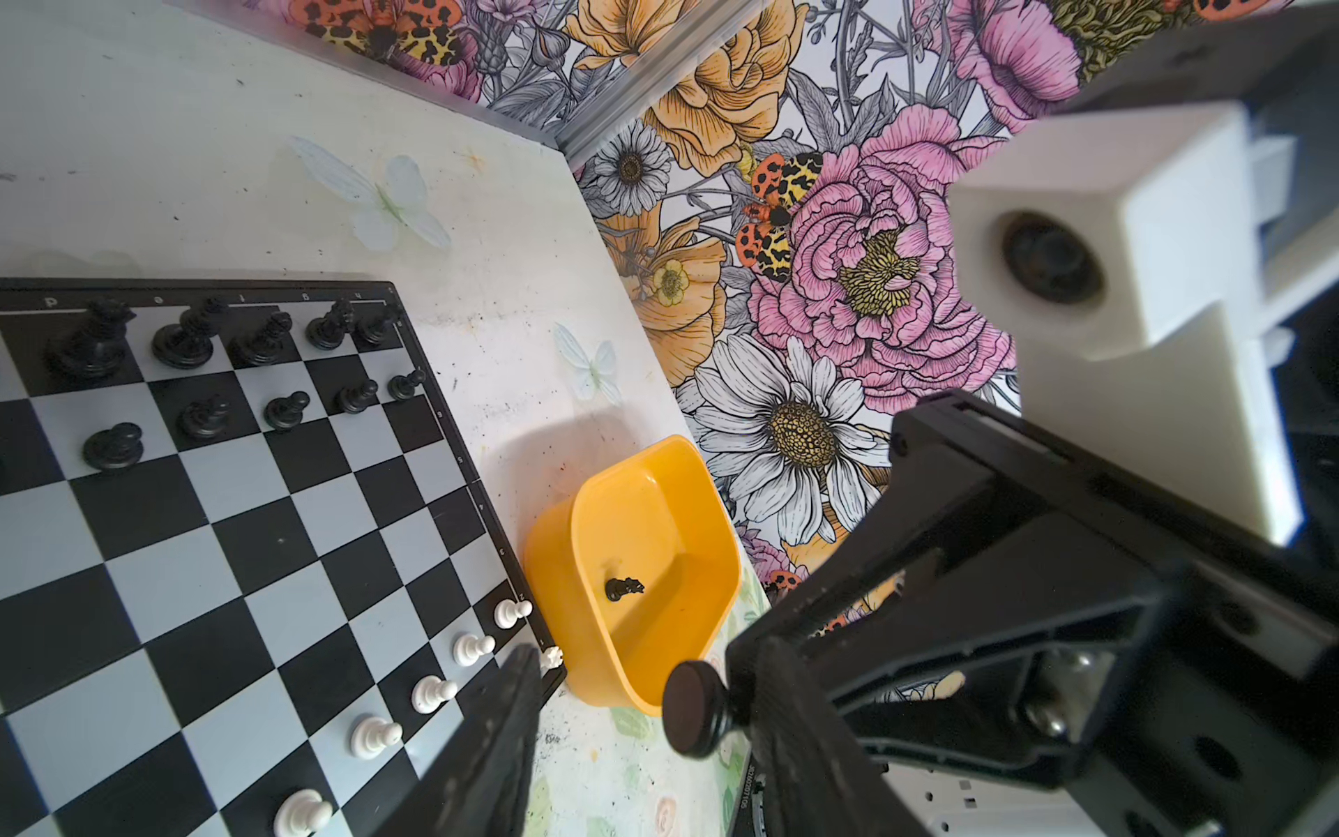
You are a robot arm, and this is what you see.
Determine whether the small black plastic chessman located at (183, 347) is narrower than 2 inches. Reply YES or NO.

YES

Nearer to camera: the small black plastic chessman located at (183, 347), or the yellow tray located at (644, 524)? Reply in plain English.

Of the small black plastic chessman located at (183, 347) and the yellow tray located at (644, 524), the one in front from the camera's view is the small black plastic chessman.

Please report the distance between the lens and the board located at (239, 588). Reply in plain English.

Along the camera's viewing axis, the board located at (239, 588) is 8.1 inches out.

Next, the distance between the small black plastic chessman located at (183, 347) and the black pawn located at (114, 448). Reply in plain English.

The black pawn located at (114, 448) lies at a distance from the small black plastic chessman located at (183, 347) of about 1.9 inches.

